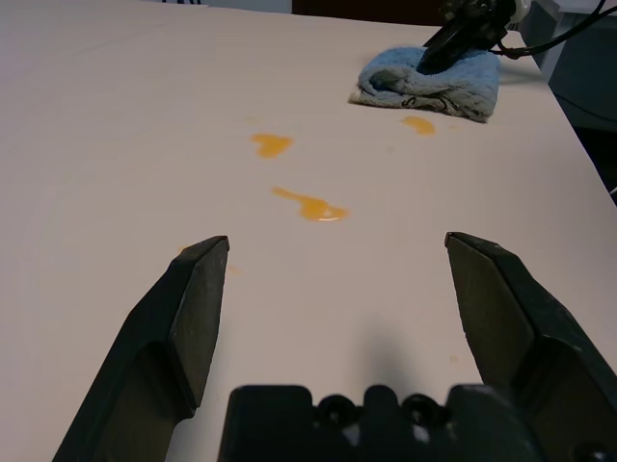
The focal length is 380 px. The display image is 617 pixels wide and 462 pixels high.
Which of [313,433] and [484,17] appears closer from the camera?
[313,433]

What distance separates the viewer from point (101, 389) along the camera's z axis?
0.062 m

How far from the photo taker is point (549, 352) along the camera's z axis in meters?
0.080

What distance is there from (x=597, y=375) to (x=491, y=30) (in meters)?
0.421

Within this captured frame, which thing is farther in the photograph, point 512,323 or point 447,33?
point 447,33

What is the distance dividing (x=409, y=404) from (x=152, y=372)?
4.7 cm

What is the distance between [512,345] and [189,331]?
0.073m

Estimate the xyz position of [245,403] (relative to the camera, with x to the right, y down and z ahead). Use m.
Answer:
(-0.011, 0.029, 0.065)

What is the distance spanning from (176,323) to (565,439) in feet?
0.261

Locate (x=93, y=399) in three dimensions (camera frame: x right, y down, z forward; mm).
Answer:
(-34, 27, 60)

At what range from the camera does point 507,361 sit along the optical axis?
0.290 ft

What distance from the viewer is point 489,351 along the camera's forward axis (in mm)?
97

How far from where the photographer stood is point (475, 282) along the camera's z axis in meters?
0.108

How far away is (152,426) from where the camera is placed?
72 mm

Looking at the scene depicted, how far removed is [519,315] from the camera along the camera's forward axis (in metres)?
0.087

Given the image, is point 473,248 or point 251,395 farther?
point 473,248

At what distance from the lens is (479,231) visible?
0.773 feet

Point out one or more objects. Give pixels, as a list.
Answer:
- blotches (311, 205)
